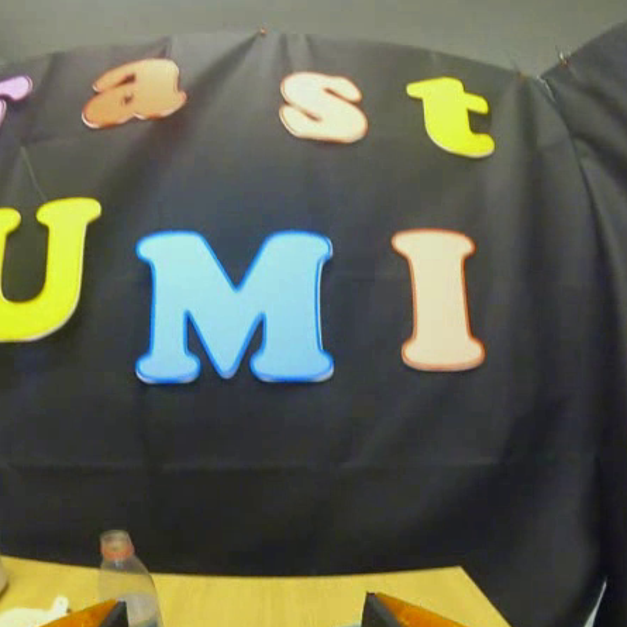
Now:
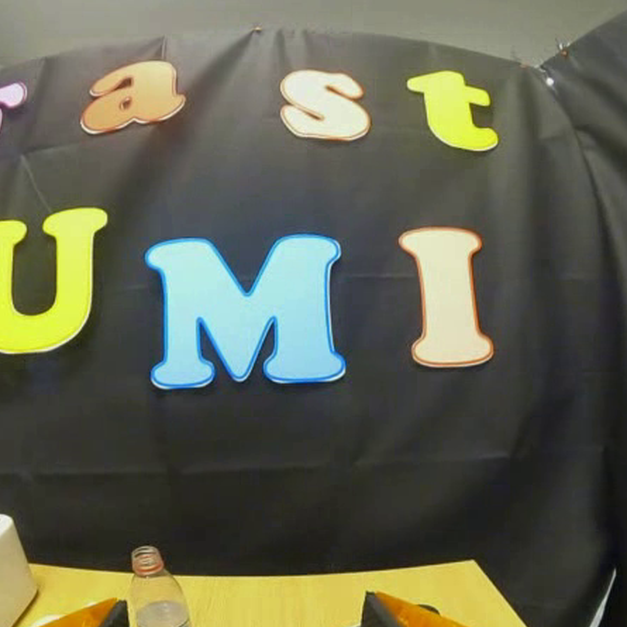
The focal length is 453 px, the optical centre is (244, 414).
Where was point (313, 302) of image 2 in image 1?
[303, 299]
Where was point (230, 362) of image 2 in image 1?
[217, 358]
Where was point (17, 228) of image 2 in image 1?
[11, 217]
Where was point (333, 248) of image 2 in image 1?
[325, 247]
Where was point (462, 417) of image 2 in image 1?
[451, 420]
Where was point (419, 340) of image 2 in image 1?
[409, 342]
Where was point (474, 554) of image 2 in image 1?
[461, 561]
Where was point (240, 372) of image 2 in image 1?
[226, 368]
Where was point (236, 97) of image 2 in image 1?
[236, 97]
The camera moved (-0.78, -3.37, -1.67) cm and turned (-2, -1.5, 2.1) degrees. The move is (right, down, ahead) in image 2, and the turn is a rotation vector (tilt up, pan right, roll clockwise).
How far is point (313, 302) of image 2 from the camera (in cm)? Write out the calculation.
In image 1: (303, 299)
Lens distortion: too large to triangulate
Estimated depth ≈ 75.6 cm
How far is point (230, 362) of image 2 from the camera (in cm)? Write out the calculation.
In image 1: (217, 358)
Lens distortion: too large to triangulate
Estimated depth ≈ 77.4 cm
